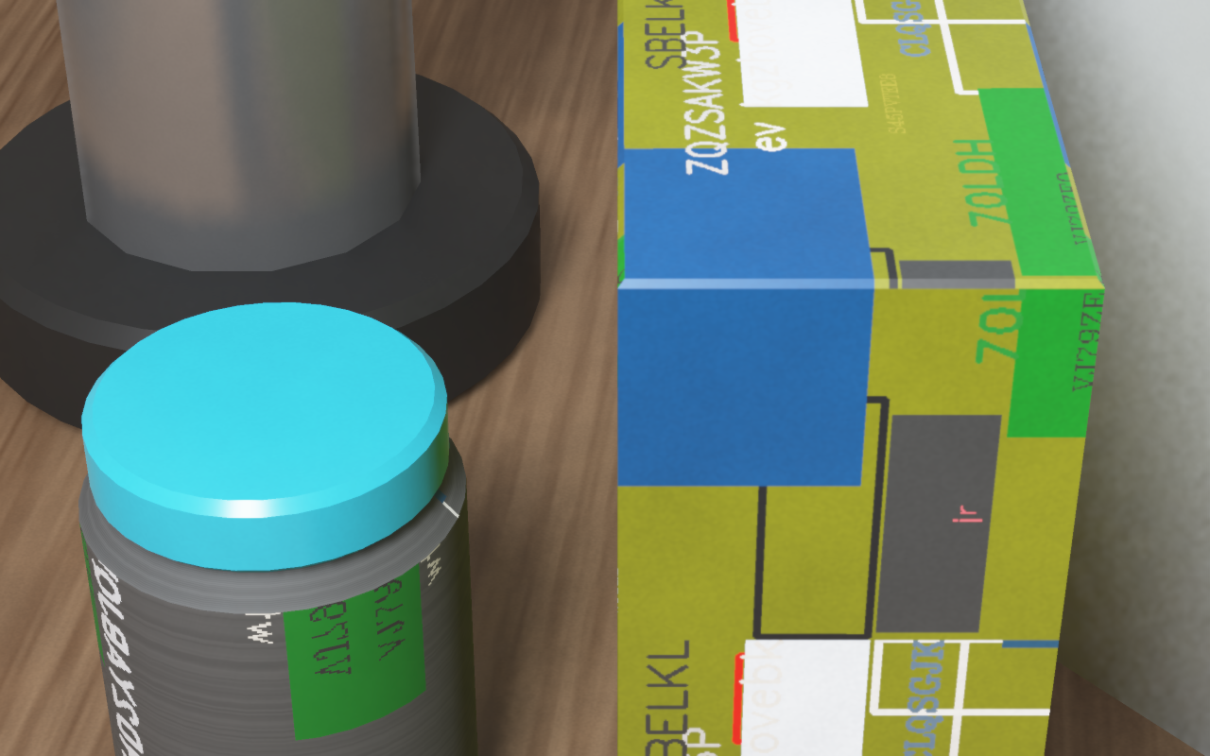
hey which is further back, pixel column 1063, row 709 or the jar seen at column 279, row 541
pixel column 1063, row 709
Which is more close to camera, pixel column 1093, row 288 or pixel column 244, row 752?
pixel column 1093, row 288
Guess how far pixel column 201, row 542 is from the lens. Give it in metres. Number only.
0.418
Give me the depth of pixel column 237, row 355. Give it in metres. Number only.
0.448
